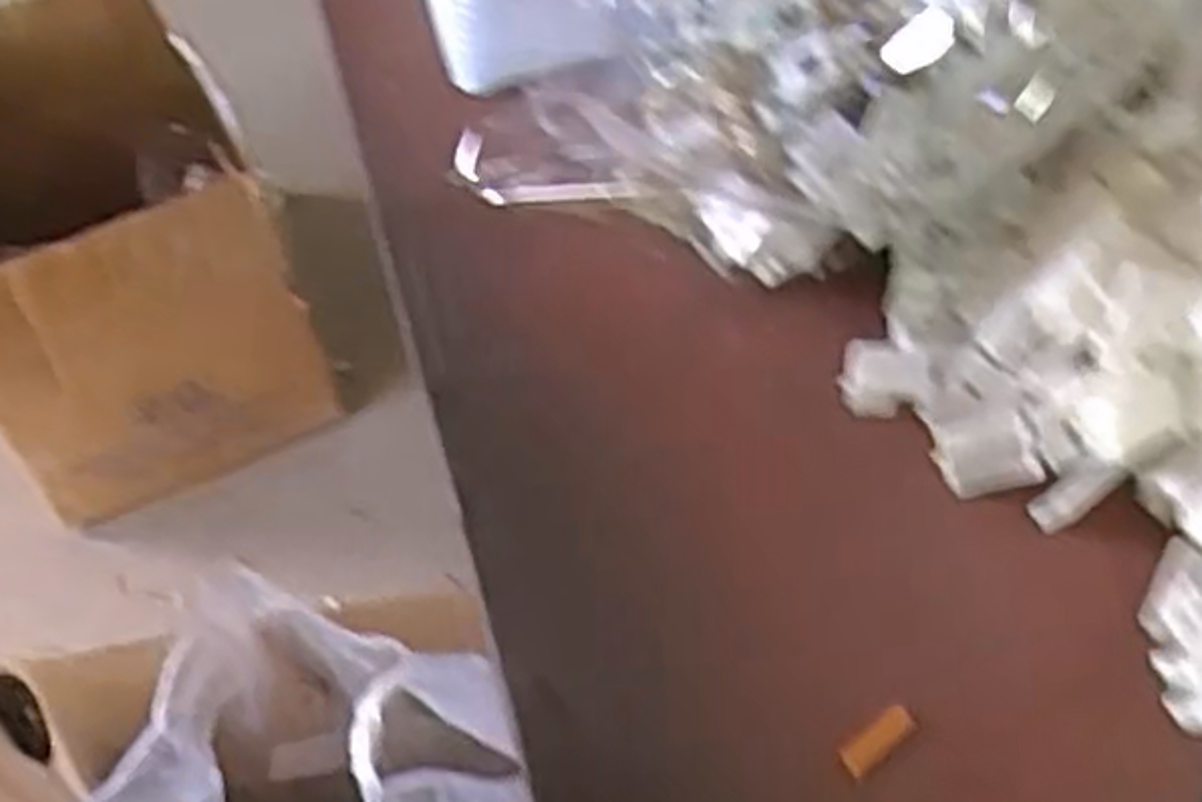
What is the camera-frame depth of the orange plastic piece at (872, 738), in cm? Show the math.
Edges: (844, 769), (911, 713)
Real size parallel to the image plane ≈ 2.3 cm
Size in pixels = √((911 - 844)² + (769 - 713)²) = 87 px
Focal length ≈ 1370 px
Distance from the camera = focal length × real size / size in pixels = 1370 × 2.3 / 87 = 36.2 cm
